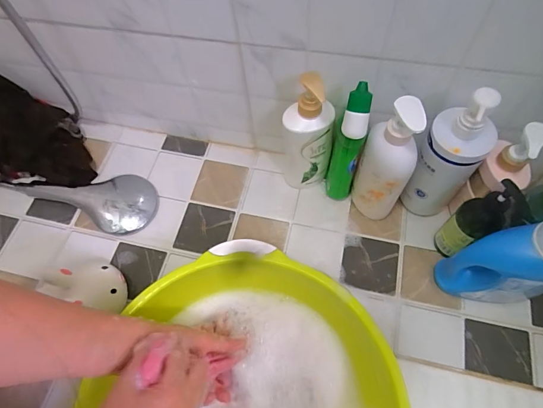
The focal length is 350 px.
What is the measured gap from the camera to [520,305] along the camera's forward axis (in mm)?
566

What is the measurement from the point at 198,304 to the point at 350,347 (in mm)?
225

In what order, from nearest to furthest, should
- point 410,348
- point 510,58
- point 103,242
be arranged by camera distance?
1. point 510,58
2. point 410,348
3. point 103,242

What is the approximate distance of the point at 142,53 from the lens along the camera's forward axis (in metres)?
0.581

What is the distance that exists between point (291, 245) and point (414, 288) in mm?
216

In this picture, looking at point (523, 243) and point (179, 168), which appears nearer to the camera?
point (523, 243)

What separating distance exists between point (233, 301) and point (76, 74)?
0.518 metres

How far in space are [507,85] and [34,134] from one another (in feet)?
2.699

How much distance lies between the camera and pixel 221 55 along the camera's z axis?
537 millimetres

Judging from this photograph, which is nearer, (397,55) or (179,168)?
(397,55)

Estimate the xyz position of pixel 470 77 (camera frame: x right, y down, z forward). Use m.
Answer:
(0.265, -0.169, 0.469)

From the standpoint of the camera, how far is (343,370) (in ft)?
1.592

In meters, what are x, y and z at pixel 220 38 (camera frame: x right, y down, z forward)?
(-0.074, -0.239, 0.510)

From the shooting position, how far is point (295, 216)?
651 mm

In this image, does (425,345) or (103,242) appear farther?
(103,242)

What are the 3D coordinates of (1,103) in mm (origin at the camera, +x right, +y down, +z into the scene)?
(-546, -203, 710)

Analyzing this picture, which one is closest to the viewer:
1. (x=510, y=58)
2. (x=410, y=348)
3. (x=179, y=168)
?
(x=510, y=58)

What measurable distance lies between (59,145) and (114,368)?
0.516 m

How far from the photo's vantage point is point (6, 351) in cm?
29.9

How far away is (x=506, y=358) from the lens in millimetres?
533

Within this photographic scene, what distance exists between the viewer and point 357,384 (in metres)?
0.471

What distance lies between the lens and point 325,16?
0.438 metres

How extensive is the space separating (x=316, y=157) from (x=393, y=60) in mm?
188
